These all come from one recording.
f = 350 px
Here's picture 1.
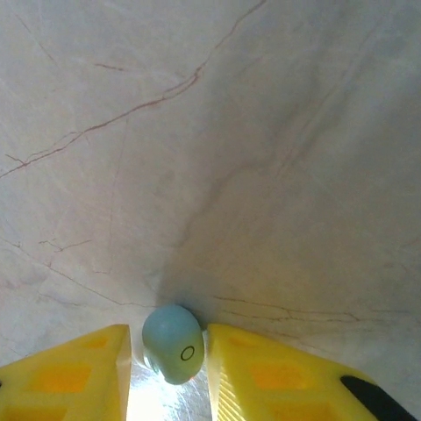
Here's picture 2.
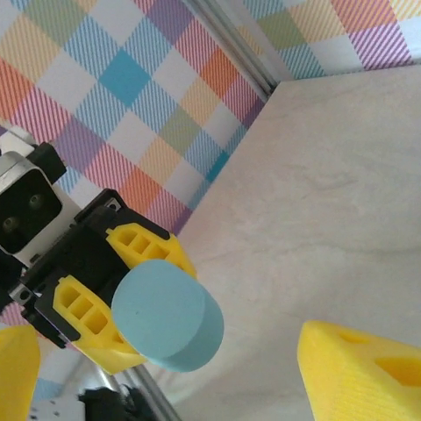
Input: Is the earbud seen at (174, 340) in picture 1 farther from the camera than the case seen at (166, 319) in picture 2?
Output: nope
